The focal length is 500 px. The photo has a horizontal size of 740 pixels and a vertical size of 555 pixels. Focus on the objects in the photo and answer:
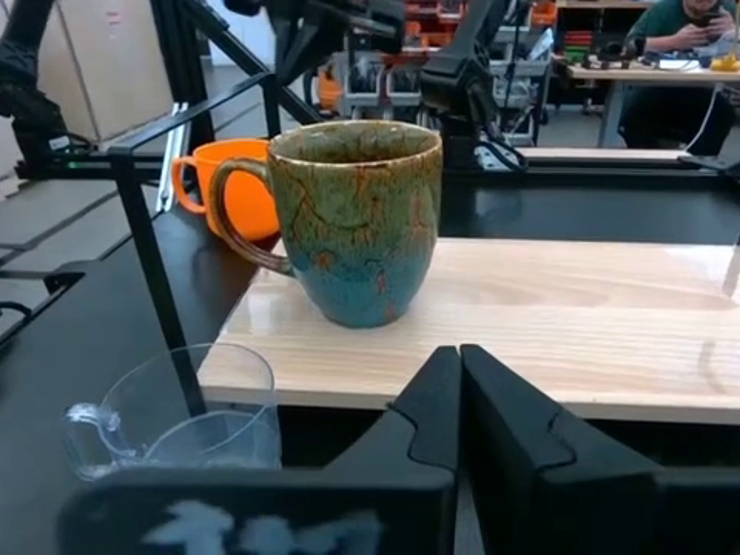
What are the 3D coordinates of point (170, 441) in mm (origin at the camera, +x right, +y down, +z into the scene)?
(-101, 84, 261)

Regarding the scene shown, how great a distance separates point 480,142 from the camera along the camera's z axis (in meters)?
0.688

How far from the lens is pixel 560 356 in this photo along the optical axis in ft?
0.954

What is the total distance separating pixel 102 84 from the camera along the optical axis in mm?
3532

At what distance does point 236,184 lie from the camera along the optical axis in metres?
0.500

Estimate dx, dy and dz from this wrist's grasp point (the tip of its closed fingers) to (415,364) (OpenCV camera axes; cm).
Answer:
(0.8, 3.2, 18.4)

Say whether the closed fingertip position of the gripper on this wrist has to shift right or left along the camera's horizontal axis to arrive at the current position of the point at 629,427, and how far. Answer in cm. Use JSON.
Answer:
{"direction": "right", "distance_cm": 14.1}

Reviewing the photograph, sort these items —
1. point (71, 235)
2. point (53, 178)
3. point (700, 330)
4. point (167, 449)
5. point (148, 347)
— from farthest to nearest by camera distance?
point (71, 235) > point (53, 178) > point (148, 347) > point (700, 330) > point (167, 449)

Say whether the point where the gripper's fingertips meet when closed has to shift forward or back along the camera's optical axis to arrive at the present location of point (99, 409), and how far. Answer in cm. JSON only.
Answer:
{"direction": "forward", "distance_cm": 11.6}

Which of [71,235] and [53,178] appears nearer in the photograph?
[53,178]

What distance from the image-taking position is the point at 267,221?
52.7 centimetres

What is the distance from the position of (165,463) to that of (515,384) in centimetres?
23.0

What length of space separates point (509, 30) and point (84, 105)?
9.388 ft

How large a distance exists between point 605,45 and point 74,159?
2.564m

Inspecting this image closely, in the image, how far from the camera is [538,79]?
2.235 metres

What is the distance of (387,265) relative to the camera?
28.5 cm

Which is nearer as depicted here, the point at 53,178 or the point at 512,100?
the point at 53,178

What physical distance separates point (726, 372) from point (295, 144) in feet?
0.959

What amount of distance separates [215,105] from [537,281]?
0.249 meters

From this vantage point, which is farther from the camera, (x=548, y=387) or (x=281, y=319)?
(x=281, y=319)

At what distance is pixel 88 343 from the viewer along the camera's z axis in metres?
0.396

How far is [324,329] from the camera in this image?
326 mm

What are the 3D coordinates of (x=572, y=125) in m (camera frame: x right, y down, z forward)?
(1.383, -1.034, 3.282)

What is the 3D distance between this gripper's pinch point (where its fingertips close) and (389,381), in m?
0.178

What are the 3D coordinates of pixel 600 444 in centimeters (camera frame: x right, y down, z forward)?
(2.9, 2.1, 6.1)

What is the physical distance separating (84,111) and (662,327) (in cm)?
395.9

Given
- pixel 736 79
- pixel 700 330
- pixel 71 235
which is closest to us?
pixel 700 330
